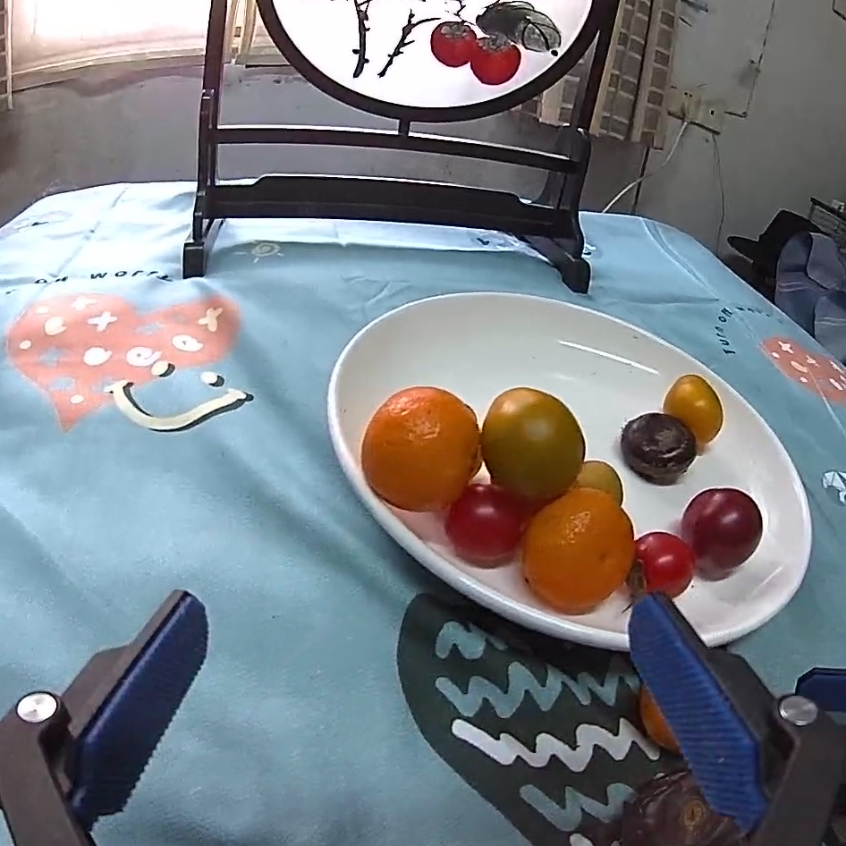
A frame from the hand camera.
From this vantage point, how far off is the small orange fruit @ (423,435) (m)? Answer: It's roughly 0.187 m from the lens.
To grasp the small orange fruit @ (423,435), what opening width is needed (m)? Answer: Close to 0.041 m.
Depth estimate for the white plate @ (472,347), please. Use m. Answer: I'd estimate 0.334 m.
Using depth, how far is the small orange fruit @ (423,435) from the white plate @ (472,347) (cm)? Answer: The distance is about 16.0 cm.
